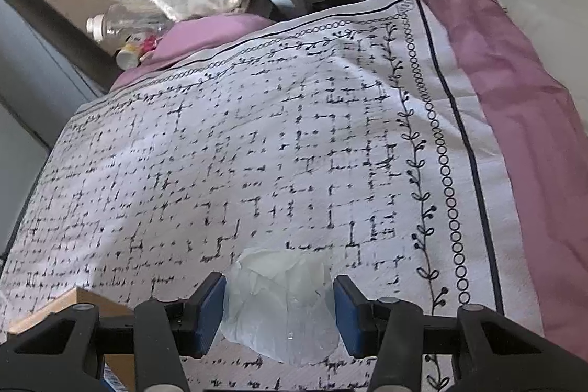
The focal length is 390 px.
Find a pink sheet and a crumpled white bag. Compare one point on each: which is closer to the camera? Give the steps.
Pink sheet: pixel (545, 136), depth ≈ 29.9 cm
Crumpled white bag: pixel (284, 304), depth ≈ 12.5 cm
Comparison: 12.5 < 29.9
Closer to the camera: crumpled white bag
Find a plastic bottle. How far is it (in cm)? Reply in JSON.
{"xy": [127, 21], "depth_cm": 86.7}
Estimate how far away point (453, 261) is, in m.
0.30
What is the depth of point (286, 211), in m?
0.39
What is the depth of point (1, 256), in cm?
123.2
